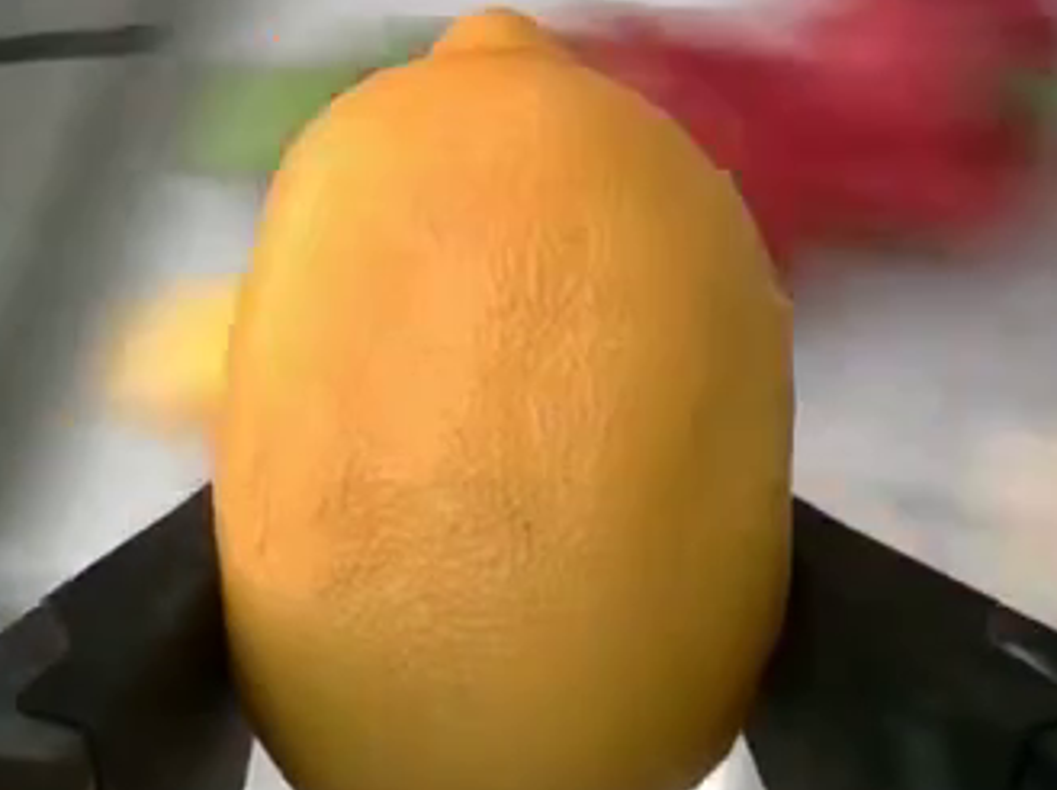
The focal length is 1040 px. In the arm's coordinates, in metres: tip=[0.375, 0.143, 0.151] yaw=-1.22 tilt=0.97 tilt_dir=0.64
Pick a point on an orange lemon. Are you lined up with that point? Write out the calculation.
Orange lemon: at (509, 467)
Going straight down, the gripper lands at: (488, 530)
Offset right in the picture ≈ 0.012 m
Offset up in the picture ≈ -0.010 m (as if seen from straight overhead; perspective puts the point's pixel above the landing spot)
Picture right, in the arm's axes = (cos(yaw), sin(yaw)) = (cos(-1.22), sin(-1.22)) = (0.344, -0.939)
Picture up, in the arm's axes = (-sin(yaw), cos(yaw)) = (0.939, 0.344)
Move = offset right × picture right + offset up × picture up = 0.012 × (0.344, -0.939) + (-0.010) × (0.939, 0.344) = (-0.005, -0.015) m
Goal = tip + move = (0.375, 0.143) + (-0.005, -0.015) = (0.370, 0.128) m
Distance to move = √((-0.005)² + (-0.015)²) = 0.016 m
Lined up (within 0.02 m)? 0.016 < 0.02, so yes
